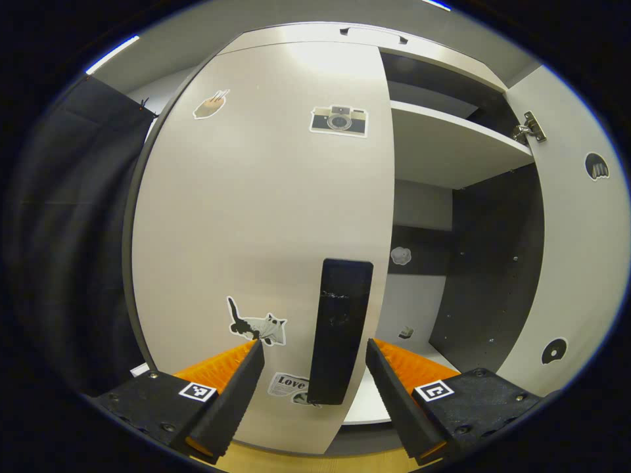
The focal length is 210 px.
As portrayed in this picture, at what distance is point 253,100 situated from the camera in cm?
16.3

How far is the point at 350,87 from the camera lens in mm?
158

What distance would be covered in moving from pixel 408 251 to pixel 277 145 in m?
0.40

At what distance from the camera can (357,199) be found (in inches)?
6.07

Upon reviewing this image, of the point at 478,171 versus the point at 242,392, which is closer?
the point at 242,392

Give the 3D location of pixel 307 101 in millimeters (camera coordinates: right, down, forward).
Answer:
(-8, -144, 159)

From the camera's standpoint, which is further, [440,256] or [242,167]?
[440,256]

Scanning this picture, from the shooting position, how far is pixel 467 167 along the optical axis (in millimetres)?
270

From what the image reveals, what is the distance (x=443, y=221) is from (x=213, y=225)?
1.573ft

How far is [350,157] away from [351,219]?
2.27 inches

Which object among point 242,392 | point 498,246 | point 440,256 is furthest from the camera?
point 440,256

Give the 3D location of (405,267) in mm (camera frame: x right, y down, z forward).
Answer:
(208, 81, 448)

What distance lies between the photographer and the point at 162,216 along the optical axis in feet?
0.54

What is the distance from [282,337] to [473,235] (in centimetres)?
41.5

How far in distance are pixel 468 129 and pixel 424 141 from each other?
0.07 metres

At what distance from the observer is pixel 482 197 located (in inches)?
12.24

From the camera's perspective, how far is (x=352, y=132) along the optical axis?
15.6 cm

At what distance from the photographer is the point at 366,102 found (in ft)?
0.51

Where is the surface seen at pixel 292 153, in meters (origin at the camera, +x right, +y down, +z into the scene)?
(-0.018, -0.077, 0.158)

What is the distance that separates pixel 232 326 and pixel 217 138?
0.641ft

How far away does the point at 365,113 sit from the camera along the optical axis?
156 mm

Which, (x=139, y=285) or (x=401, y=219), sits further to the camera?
(x=401, y=219)

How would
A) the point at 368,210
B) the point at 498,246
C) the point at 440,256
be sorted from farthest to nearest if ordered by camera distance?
the point at 440,256 → the point at 498,246 → the point at 368,210
